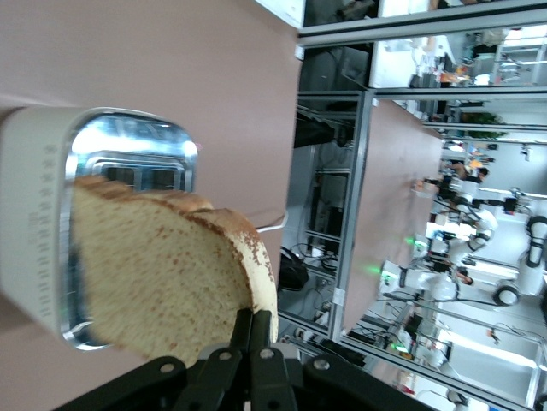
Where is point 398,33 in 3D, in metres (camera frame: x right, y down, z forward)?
(0.267, -0.375, 0.712)

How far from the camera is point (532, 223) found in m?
1.581

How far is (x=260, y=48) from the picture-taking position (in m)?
0.745

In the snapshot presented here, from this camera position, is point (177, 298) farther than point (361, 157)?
No

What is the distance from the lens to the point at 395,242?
2274 mm

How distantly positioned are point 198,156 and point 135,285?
1.579 feet

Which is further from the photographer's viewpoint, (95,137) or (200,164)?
(200,164)

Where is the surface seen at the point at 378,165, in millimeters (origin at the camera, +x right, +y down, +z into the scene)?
(513, -205, 1651)

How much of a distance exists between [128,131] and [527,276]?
6.598 ft

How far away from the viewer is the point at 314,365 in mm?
108

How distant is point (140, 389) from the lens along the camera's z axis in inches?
3.85

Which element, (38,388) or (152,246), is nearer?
(152,246)

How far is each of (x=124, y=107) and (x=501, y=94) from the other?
1.402 metres

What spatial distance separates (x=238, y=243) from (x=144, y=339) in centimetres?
9.8

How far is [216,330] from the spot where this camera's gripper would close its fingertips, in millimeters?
20

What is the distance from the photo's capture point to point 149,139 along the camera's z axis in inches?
13.60

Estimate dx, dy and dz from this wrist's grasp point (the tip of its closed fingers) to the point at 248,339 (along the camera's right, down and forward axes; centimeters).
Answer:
(0.0, -0.7, -3.3)

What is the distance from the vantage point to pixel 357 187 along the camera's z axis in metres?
1.494

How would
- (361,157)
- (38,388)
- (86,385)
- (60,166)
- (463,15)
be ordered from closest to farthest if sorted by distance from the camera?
(60,166) → (38,388) → (86,385) → (463,15) → (361,157)

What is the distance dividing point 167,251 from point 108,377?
515 millimetres

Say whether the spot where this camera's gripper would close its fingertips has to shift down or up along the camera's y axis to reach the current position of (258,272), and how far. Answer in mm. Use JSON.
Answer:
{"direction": "up", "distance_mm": 29}

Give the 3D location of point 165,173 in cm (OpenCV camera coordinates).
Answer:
(-12.4, -3.8, 37.1)

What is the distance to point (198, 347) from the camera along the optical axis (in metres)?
0.176

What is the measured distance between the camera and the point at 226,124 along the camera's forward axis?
0.700 m

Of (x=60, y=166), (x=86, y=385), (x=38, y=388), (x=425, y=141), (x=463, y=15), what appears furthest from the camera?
(x=425, y=141)

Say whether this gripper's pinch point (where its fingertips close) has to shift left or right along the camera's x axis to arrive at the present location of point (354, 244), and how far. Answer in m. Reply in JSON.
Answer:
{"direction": "right", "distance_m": 0.382}

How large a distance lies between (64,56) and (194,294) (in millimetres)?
419
